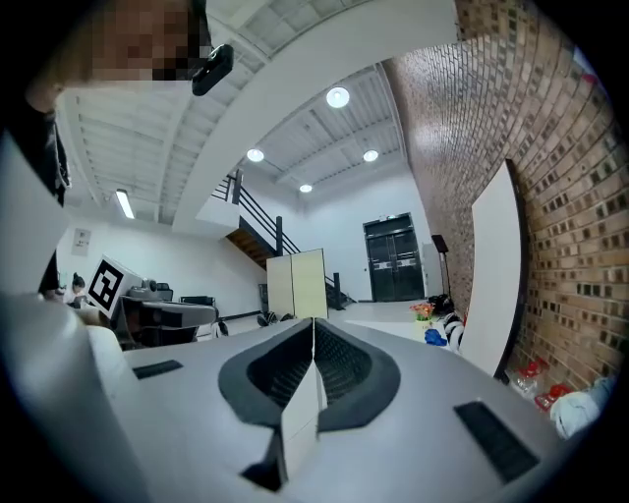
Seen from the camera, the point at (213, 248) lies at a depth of 404 cm.
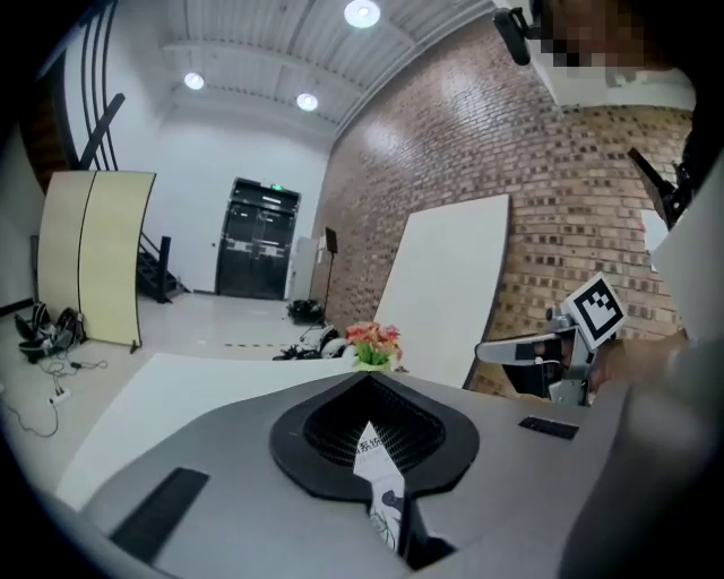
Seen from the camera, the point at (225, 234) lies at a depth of 372 cm.
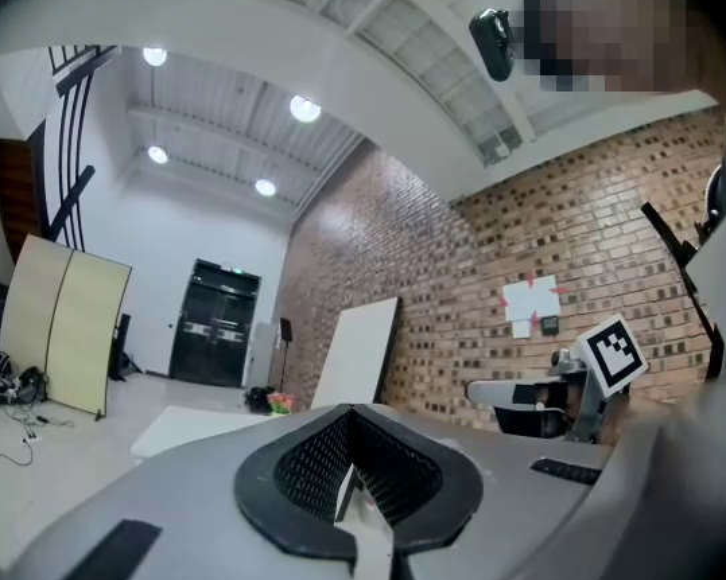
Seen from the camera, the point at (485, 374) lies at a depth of 104 cm.
